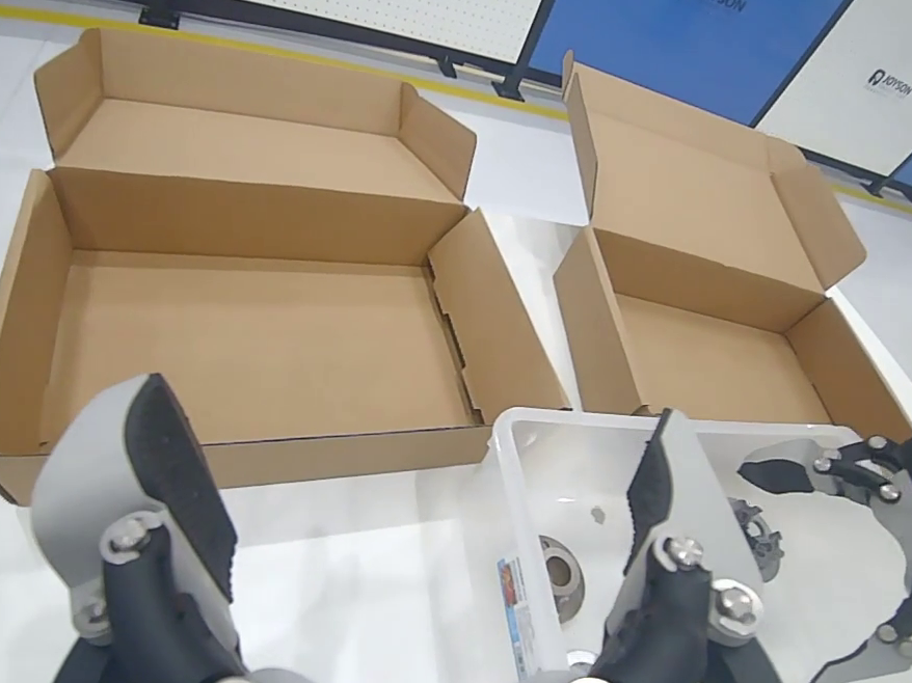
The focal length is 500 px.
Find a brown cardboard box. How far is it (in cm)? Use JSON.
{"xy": [259, 229], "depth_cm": 39.3}
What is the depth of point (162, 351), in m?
0.34
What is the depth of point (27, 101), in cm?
130.3
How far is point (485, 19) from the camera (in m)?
1.78
